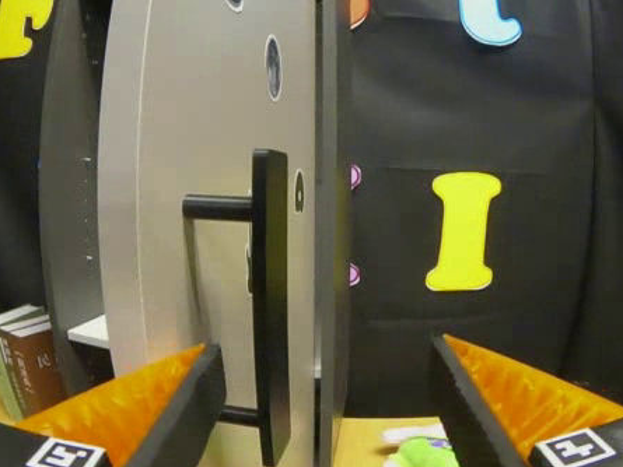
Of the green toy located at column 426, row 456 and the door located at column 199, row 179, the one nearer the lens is the door.
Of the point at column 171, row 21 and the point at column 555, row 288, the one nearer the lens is the point at column 171, row 21.
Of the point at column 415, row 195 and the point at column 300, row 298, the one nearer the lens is the point at column 300, row 298.
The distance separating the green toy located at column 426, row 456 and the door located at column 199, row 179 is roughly 25.3 inches.
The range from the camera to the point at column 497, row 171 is 37.6 inches.
